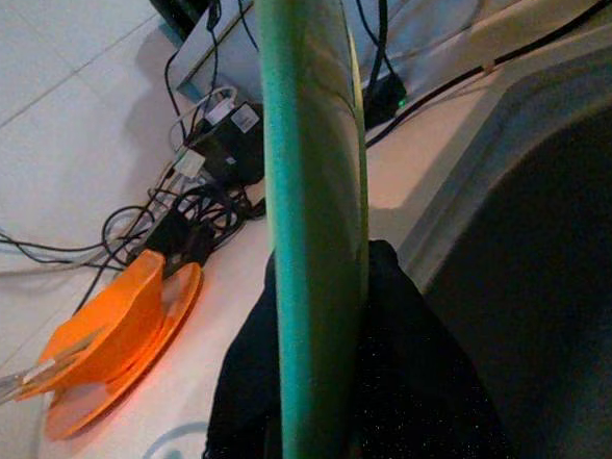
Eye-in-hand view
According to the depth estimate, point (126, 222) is 778 mm from the camera.
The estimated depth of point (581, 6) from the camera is 319 mm.
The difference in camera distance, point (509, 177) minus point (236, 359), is 203 mm.
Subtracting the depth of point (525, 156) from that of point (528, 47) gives 82 mm.
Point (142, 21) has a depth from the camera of 800 mm.
